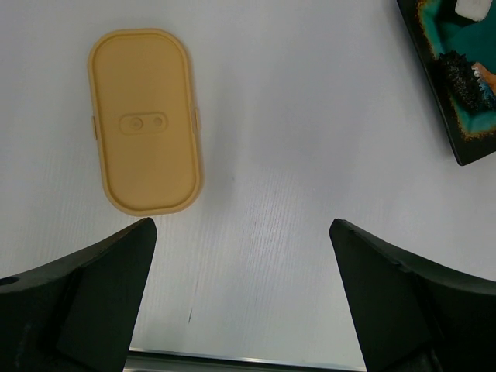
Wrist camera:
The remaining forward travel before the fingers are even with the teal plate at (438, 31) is 264 millimeters.
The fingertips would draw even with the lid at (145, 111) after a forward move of 174 millimeters.
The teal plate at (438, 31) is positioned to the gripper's right.
